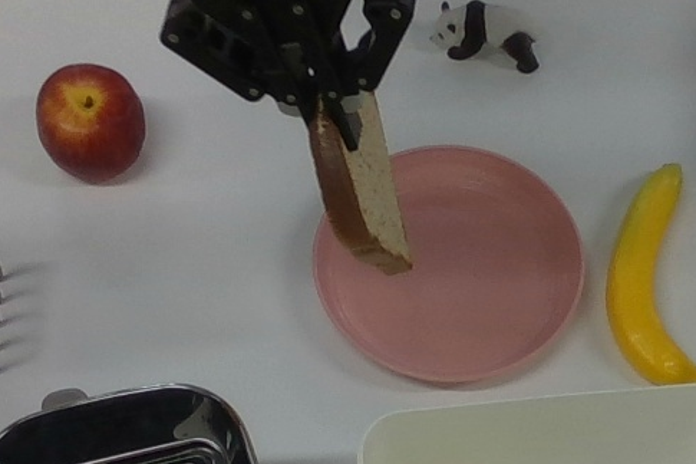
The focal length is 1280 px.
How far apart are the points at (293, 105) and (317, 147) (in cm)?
2.8
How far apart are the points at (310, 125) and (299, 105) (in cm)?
1.4
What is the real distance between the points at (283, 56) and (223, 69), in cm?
3.3
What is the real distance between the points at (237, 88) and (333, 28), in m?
0.07
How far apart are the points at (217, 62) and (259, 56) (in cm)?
2.6
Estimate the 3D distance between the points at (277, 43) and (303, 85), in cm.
3.7
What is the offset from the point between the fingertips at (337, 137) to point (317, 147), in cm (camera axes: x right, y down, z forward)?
-1.0, 0.7, -0.8
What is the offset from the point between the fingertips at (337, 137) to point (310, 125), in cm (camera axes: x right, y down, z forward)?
-1.3, -0.2, -2.1
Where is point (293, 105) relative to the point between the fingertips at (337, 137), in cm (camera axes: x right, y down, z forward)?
-2.1, -1.1, -2.6
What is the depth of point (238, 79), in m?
0.65
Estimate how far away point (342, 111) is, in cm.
66.5
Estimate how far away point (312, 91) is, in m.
0.67
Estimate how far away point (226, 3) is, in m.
0.61
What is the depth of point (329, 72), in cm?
63.7
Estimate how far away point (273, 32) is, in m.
0.62
